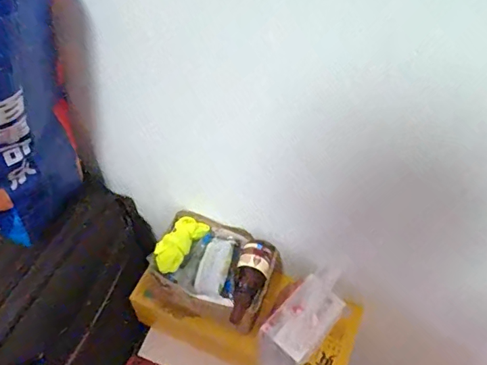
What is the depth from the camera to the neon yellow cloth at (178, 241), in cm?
74.8
